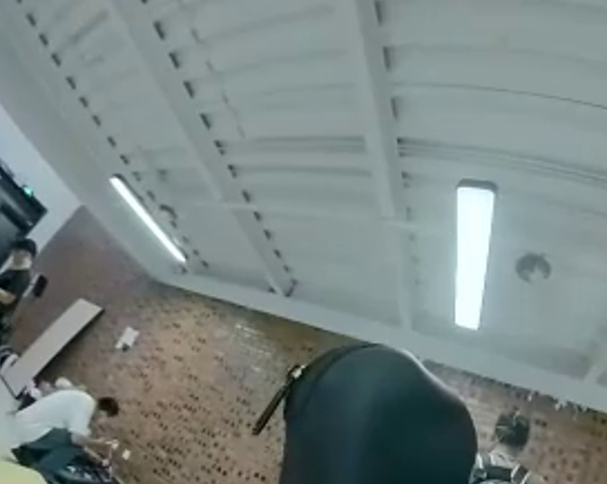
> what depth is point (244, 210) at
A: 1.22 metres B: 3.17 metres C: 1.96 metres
B: 3.17 metres
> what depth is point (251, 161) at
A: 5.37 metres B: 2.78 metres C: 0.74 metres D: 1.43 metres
B: 2.78 metres
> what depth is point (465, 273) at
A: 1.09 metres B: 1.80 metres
B: 1.80 metres
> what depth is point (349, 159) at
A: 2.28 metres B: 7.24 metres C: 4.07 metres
A: 2.28 metres
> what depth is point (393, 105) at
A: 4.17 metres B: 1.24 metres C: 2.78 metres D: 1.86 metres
D: 1.86 metres
